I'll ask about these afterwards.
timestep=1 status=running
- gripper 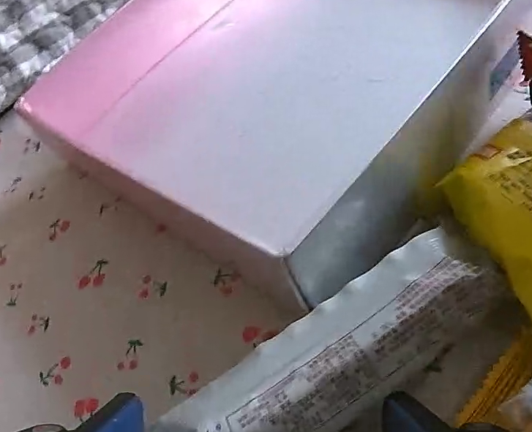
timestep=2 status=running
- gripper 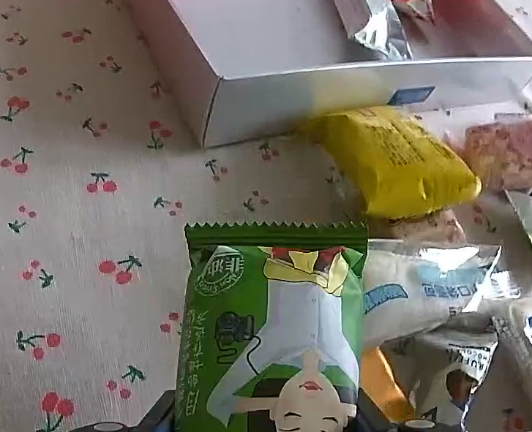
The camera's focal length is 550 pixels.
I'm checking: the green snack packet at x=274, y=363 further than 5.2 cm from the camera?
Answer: Yes
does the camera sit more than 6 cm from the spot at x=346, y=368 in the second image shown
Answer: Yes
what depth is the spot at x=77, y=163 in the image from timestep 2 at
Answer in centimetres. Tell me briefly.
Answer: Maybe 24.6 cm.
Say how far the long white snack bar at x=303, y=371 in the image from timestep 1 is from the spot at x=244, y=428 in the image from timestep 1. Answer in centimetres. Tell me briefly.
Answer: Just about 2.3 cm.
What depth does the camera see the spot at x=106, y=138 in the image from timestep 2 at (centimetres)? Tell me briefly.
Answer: It's about 25.8 cm away.
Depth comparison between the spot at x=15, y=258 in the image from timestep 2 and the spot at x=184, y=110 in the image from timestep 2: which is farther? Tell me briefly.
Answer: That's the spot at x=184, y=110 in the image from timestep 2.
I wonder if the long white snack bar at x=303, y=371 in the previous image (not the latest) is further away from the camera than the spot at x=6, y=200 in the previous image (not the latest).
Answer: No
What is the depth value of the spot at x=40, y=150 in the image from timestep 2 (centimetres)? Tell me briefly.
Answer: The camera is 24.5 cm from the spot at x=40, y=150 in the image from timestep 2.
